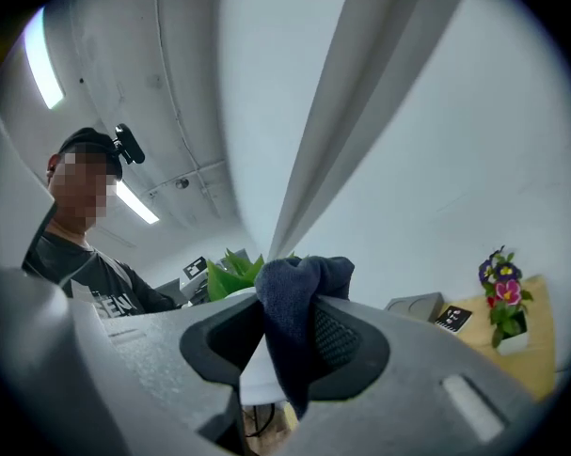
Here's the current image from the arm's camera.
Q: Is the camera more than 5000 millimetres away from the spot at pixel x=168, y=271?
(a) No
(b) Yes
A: a
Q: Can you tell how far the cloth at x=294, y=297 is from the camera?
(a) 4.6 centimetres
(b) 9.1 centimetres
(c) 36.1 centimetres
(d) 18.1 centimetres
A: b
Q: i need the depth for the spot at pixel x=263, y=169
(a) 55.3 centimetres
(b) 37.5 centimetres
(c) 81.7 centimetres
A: c
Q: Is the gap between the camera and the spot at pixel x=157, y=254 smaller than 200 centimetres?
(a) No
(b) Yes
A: a
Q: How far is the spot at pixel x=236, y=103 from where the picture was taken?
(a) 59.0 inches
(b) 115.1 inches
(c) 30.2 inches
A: c
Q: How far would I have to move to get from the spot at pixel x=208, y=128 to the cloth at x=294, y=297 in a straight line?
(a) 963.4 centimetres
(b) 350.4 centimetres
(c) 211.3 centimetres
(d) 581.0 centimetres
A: c
